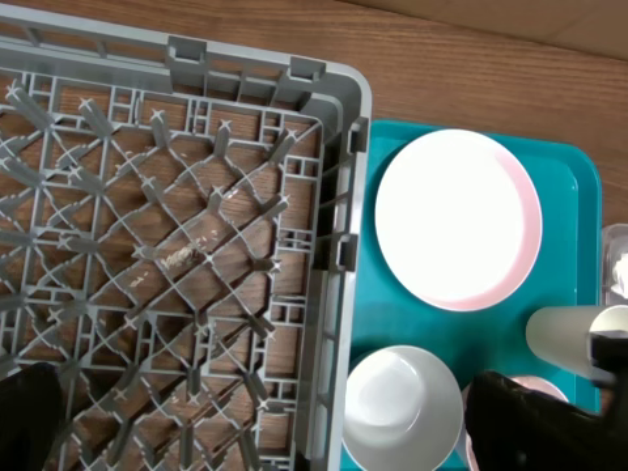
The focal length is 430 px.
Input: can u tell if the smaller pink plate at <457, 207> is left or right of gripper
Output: Right
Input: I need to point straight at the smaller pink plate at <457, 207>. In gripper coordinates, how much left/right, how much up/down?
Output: Right 20.3cm, then down 9.9cm
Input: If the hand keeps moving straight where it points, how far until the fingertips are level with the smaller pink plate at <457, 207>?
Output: 34.8cm
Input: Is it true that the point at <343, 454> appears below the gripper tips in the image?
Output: Yes
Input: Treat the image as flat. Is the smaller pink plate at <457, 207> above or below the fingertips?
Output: Above
